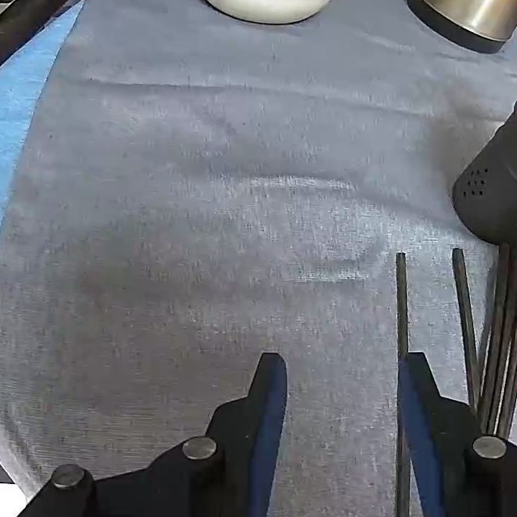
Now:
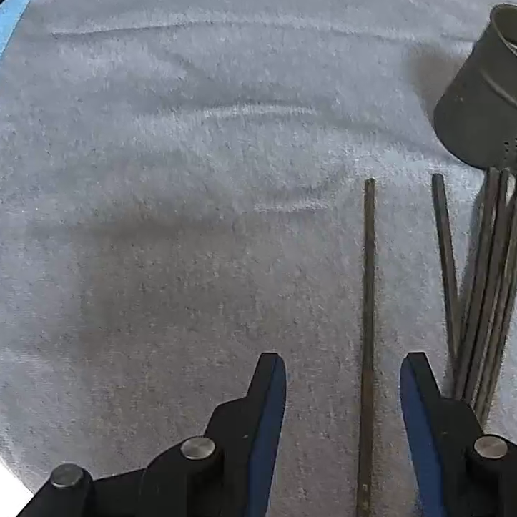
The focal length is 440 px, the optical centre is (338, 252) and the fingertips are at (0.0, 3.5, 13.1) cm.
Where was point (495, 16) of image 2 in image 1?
out of view
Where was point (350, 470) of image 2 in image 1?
[389, 512]
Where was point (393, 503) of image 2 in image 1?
out of view
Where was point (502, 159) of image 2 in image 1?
[513, 236]
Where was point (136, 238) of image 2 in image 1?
[192, 300]
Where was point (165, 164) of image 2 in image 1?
[215, 229]
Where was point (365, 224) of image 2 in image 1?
[398, 294]
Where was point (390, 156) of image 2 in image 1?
[417, 232]
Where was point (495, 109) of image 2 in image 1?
[509, 190]
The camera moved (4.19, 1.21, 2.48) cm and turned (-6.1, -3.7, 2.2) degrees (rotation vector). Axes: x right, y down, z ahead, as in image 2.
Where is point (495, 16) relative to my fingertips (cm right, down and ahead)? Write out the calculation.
In image 1: out of view, so can't triangulate
Depth: about 24.3 cm
Right of the camera: about 10.3 cm
Down from the camera: about -15.4 cm
Offset = (right, down, depth) - fingertips = (10.3, -15.4, 24.3) - (0.0, 3.5, 13.1) = (10.3, -18.9, 11.2) cm
Between the fingers? no
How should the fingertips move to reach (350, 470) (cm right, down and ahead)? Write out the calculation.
In image 1: (389, 512)
Lens distortion: too large to triangulate
Depth: about 19.8 cm
Right of the camera: about 0.6 cm
Down from the camera: about 10.7 cm
Offset = (right, down, depth) - fingertips = (0.6, 10.7, 19.8) - (0.0, 3.5, 13.1) = (0.6, 7.2, 6.7) cm
Between the fingers? no
